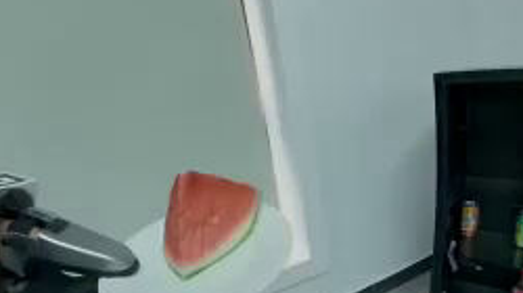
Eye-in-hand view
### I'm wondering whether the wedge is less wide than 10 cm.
yep

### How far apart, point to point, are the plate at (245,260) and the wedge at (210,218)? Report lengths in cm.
4.0 cm

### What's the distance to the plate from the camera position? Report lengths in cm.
21.3 cm

